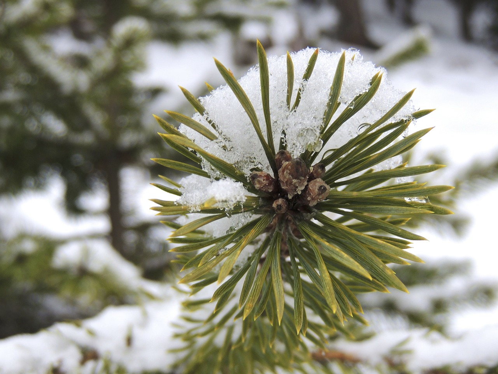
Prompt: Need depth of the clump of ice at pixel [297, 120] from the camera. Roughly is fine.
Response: 10 cm.

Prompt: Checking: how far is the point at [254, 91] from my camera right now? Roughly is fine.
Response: 11 cm.

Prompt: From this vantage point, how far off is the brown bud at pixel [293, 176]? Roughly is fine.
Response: 10 cm.

